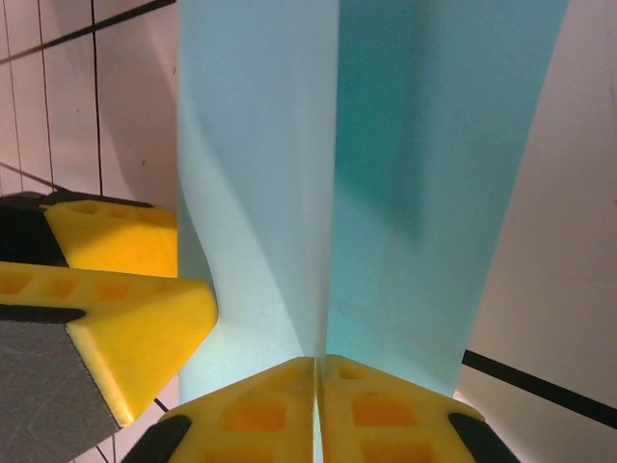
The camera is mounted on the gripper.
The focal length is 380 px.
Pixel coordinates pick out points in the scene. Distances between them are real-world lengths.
> What distance is there between pixel (149, 33) and pixel (119, 415)?
Close to 15.7 cm.
> Tell me the distance from the viewpoint to pixel (149, 33).
16.9 cm from the camera.
> Estimate the distance from the camera to pixel (486, 297).
I'd say 8.5 cm.
> what depth is pixel (467, 48) at
About 8.1 cm.
> I need the depth offset of pixel (173, 260) relative to pixel (119, 415), please.
My estimate is 5.5 cm.
> How far does the camera sit from pixel (205, 420)?
Roughly 6.3 cm from the viewpoint.
